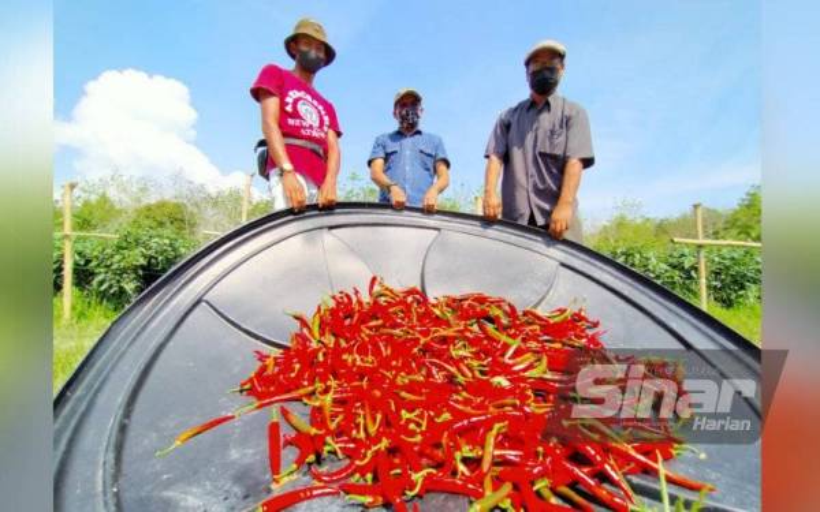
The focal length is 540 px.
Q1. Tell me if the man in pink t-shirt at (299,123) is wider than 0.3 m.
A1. yes

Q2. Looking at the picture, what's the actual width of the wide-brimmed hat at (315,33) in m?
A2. 0.27

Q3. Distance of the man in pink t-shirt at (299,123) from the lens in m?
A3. 2.98

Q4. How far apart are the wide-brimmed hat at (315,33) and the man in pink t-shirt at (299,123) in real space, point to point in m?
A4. 0.55

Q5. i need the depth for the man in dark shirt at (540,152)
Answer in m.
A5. 2.99

